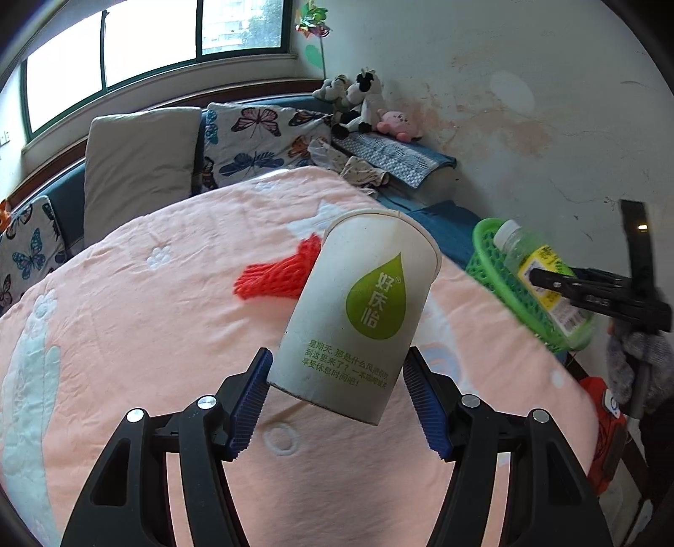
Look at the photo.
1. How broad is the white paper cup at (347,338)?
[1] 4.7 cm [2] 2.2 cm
1
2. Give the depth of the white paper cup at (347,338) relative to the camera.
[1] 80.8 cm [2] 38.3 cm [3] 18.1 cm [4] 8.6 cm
4
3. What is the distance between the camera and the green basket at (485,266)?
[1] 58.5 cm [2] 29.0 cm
2
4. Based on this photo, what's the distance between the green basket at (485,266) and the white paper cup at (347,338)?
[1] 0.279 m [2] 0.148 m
1
